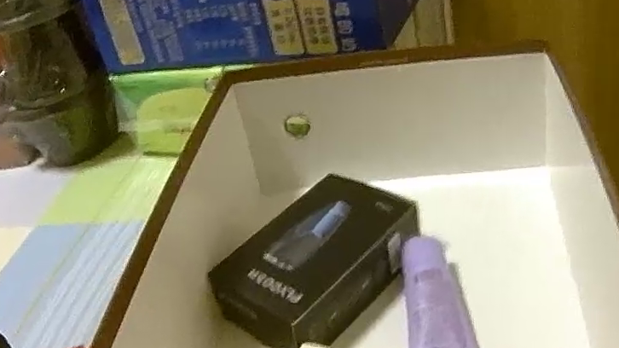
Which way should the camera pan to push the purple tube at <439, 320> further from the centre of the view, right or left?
Left

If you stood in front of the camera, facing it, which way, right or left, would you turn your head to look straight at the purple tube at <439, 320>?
Left

